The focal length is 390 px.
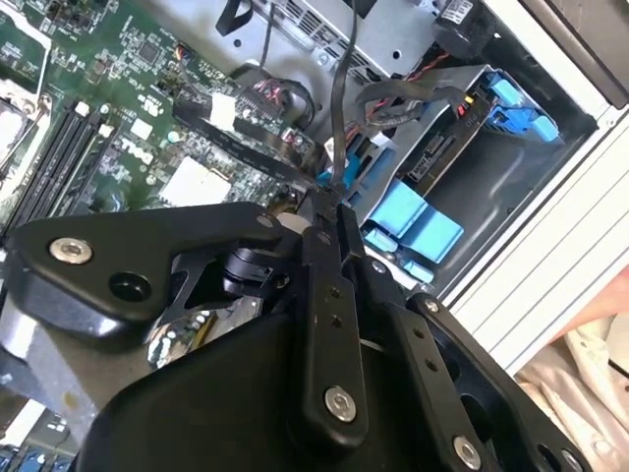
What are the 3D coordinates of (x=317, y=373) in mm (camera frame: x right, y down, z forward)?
(1, 24, 68)

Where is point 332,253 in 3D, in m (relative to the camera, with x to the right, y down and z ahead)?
(0.006, 0.005, 0.116)

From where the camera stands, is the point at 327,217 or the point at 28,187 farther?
the point at 28,187

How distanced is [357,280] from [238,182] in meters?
0.236

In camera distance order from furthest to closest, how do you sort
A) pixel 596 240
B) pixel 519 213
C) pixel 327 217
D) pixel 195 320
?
pixel 596 240 → pixel 195 320 → pixel 519 213 → pixel 327 217

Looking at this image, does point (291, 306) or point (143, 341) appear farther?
point (291, 306)

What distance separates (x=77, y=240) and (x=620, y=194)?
1.682 ft

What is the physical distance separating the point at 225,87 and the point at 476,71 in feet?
0.626

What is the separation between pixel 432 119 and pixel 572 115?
0.073 metres

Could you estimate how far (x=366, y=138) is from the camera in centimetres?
27.0

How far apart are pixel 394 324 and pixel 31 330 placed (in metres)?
0.073

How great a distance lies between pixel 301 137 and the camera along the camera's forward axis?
328 millimetres

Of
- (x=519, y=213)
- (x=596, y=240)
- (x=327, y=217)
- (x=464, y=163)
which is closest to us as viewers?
(x=327, y=217)

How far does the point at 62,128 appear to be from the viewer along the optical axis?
0.964 feet

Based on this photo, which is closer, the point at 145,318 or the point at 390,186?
the point at 145,318

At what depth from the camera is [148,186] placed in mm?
326

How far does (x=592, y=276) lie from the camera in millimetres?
455

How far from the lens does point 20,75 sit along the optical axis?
285mm

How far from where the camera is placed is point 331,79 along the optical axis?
12.89 inches

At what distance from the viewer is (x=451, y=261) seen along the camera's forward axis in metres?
0.243

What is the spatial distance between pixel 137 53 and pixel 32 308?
286 millimetres

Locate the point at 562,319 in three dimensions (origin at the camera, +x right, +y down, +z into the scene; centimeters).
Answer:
(30.7, 10.3, 47.5)

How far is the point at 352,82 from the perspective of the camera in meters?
0.330
